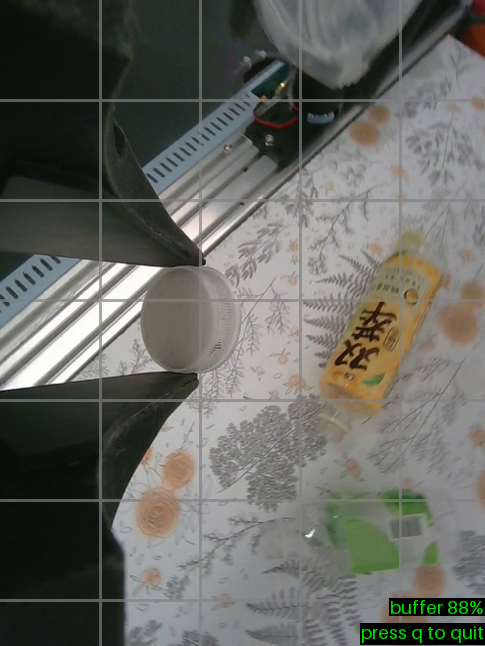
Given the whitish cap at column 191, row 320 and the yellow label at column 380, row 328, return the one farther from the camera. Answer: The yellow label.
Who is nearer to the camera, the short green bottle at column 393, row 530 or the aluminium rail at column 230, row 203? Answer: The short green bottle.
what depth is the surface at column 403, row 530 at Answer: ~315 millimetres.
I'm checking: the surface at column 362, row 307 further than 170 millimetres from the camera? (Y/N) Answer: Y.
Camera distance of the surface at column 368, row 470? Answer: ~382 millimetres.
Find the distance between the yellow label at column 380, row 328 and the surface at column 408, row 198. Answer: ~212 millimetres.
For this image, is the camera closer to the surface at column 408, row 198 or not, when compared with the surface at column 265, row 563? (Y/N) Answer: N.
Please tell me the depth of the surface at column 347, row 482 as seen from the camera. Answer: ~378 millimetres.
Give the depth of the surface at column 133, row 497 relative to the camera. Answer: ~362 millimetres.
